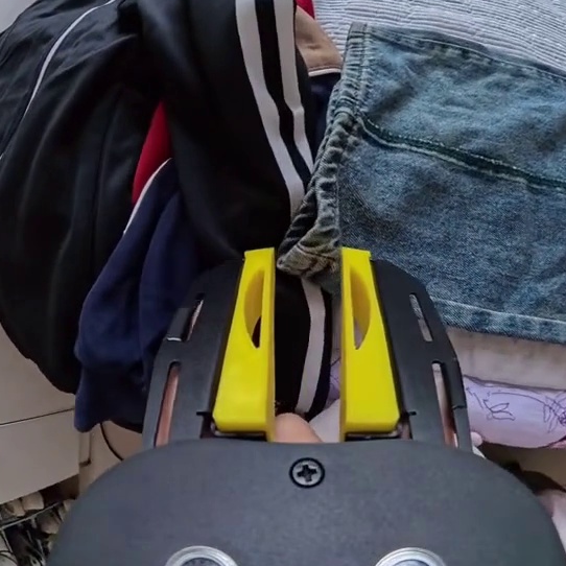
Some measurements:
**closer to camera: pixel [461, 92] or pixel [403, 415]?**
pixel [403, 415]

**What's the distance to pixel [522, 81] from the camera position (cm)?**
17.1 centimeters

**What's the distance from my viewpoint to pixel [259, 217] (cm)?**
18.3 centimeters

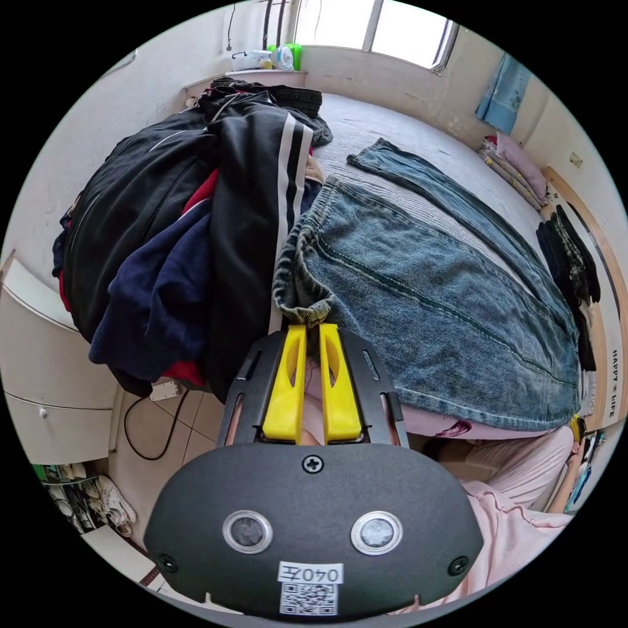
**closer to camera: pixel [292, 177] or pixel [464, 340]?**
pixel [292, 177]

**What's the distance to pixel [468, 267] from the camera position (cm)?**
22.5 centimeters

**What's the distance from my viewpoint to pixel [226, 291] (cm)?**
14.7 centimeters

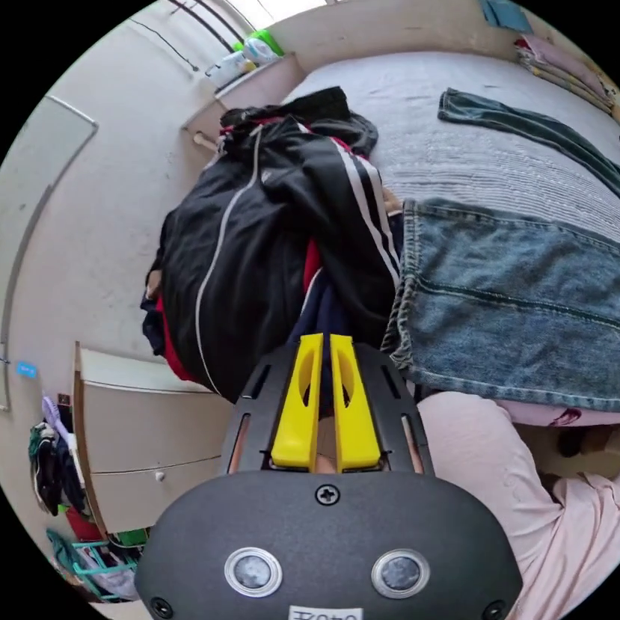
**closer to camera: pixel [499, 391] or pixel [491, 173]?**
pixel [499, 391]

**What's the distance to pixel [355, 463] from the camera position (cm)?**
5.5 centimeters

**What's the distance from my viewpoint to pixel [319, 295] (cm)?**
26.1 centimeters

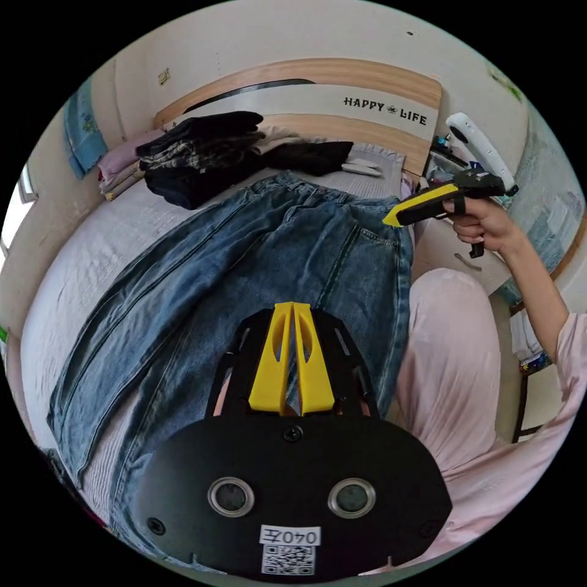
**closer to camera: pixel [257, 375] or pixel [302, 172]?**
pixel [257, 375]

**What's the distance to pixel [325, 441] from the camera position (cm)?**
4.3 centimeters

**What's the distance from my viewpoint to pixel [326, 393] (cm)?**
6.5 centimeters

